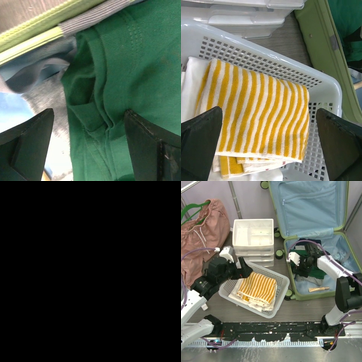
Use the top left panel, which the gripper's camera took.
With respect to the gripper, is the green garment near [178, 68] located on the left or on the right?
right
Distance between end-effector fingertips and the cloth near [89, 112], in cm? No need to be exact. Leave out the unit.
2
